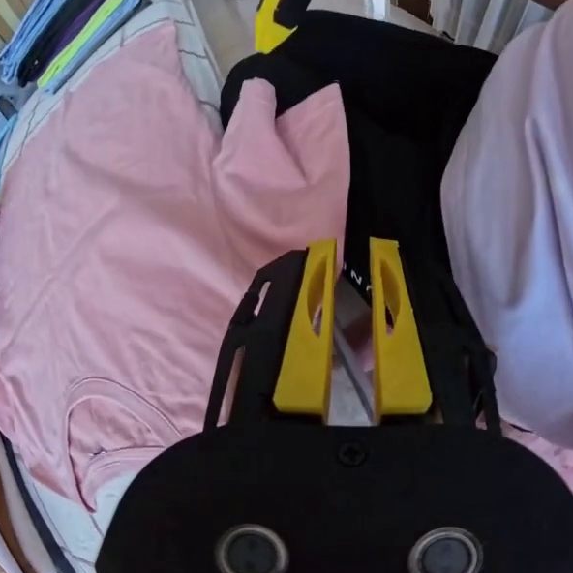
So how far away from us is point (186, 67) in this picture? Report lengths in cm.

44.4 cm.

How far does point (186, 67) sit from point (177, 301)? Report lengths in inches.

My estimate is 19.9 in.

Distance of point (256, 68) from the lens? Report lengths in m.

Maybe 0.370 m.

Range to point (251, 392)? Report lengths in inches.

It's about 2.8 in away.

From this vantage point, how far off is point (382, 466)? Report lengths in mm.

48 mm from the camera.

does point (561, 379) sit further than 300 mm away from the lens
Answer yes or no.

No.

